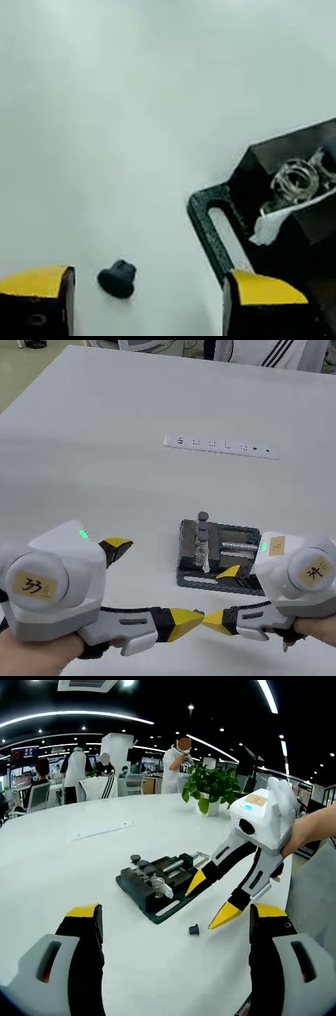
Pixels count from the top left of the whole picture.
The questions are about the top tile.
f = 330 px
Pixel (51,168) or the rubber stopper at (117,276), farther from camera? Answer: That would be pixel (51,168).
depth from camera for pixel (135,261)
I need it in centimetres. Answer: The depth is 17 cm.
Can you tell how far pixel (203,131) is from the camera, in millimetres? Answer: The depth is 224 mm.
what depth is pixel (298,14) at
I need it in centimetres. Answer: I'd say 35 cm.
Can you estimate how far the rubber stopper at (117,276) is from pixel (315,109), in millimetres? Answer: About 200 mm, straight-line.
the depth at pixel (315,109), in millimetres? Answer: The depth is 246 mm.
